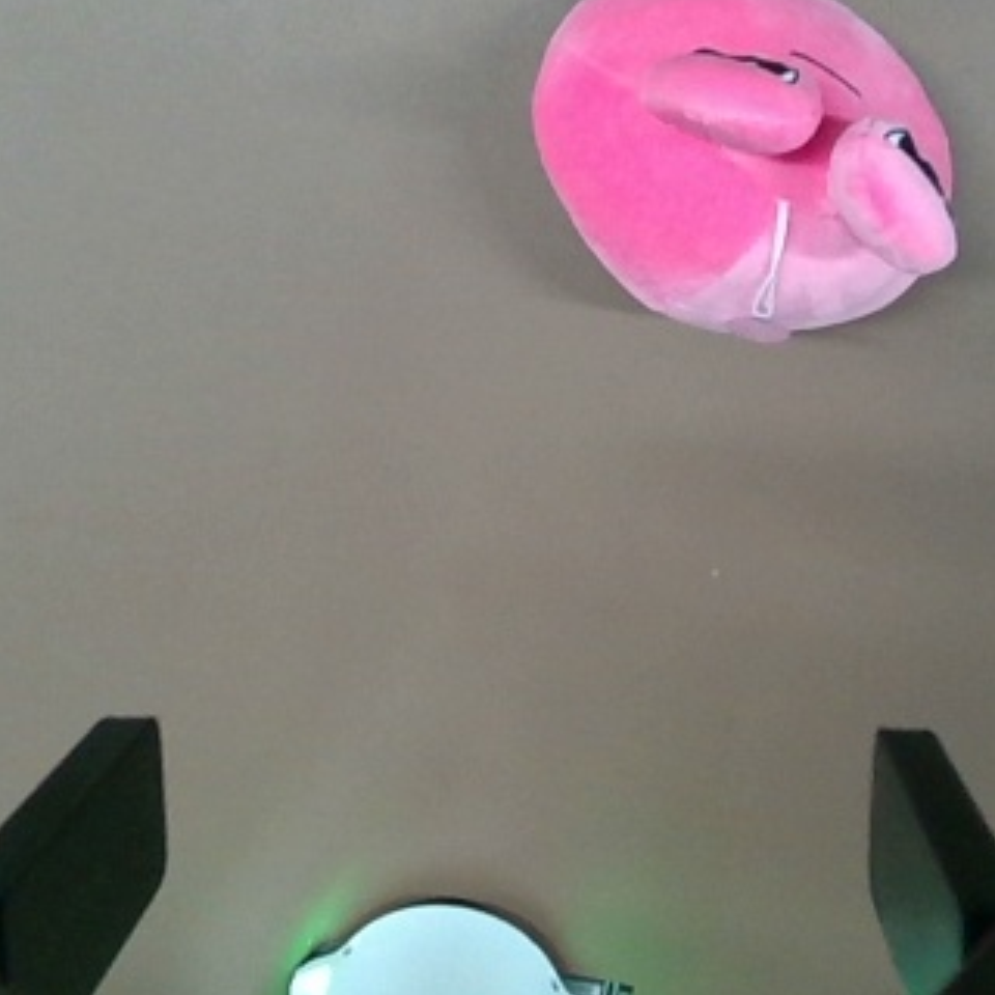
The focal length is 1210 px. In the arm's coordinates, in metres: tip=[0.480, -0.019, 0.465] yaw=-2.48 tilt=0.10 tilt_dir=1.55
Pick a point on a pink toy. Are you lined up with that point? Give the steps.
Pink toy: at (747, 150)
Where the gripper would land: (631, 322)
Gap right in the image ≈ 0.049 m
Gap up in the image ≈ 0.085 m
Image right, in the arm's axes = (cos(yaw), sin(yaw)) = (cos(-2.48), sin(-2.48)) = (-0.789, -0.614)
Image up, in the arm's axes = (-sin(yaw), cos(yaw)) = (0.614, -0.789)
Move = gap right × image right + gap up × image up = 0.049 × (-0.789, -0.614) + 0.085 × (0.614, -0.789) = (0.014, -0.097) m
Target = tip + move = (0.480, -0.019) + (0.014, -0.097) = (0.494, -0.116) m
Distance to move = √(0.014² + (-0.097)²) = 0.098 m
Lined up (within 0.02 m)? 0.098 ≥ 0.02, so no
